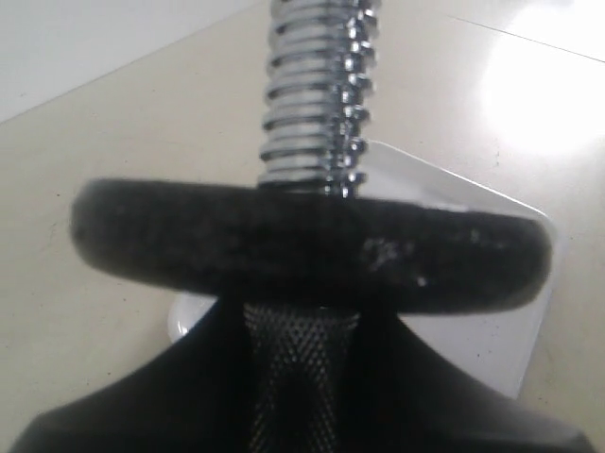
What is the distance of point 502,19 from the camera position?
2.464ft

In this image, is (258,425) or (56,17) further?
(56,17)

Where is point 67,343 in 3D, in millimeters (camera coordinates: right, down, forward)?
(-147, 87, 296)

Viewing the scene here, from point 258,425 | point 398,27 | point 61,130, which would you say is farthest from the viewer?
point 398,27

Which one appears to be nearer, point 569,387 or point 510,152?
point 569,387

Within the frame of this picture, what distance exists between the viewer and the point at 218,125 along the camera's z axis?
49.0cm

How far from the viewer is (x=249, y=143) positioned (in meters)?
0.466

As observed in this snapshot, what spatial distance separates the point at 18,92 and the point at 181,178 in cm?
20.6

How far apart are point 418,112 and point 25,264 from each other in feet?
1.340

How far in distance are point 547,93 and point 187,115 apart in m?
0.430

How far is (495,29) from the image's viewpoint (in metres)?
0.718

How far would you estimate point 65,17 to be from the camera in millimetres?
478

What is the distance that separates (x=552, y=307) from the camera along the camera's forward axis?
334mm

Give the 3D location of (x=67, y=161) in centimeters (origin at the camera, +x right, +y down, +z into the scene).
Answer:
(-21.3, -4.0, 42.9)

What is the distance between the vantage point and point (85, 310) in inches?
12.36

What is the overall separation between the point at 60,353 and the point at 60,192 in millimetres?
158

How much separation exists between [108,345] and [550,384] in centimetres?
27.6

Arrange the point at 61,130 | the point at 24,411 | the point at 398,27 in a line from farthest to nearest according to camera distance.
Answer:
the point at 398,27, the point at 61,130, the point at 24,411

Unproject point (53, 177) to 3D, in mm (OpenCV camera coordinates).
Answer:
(-217, -24, 412)

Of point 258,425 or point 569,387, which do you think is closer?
point 258,425

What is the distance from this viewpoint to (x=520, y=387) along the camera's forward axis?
0.947ft

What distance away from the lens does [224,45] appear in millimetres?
633

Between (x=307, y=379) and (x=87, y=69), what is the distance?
0.532 m
